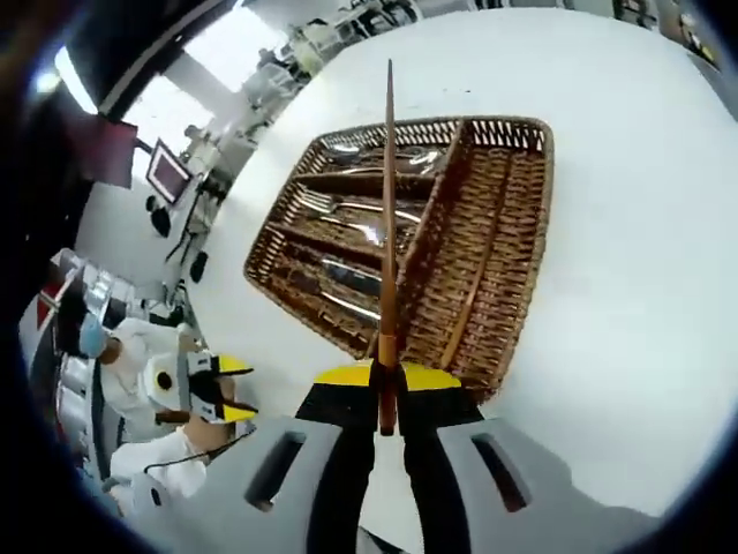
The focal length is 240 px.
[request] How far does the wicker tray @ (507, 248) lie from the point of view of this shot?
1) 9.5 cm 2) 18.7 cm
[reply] 2
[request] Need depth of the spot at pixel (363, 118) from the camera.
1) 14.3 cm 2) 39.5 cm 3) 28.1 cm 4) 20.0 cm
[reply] 2
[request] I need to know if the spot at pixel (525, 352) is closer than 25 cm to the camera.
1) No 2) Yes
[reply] 2
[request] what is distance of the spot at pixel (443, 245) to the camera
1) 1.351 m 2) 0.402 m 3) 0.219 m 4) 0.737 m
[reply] 3
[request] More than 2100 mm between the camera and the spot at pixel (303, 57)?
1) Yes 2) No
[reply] 1
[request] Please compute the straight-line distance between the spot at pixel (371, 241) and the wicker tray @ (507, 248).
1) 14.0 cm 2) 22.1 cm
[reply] 1
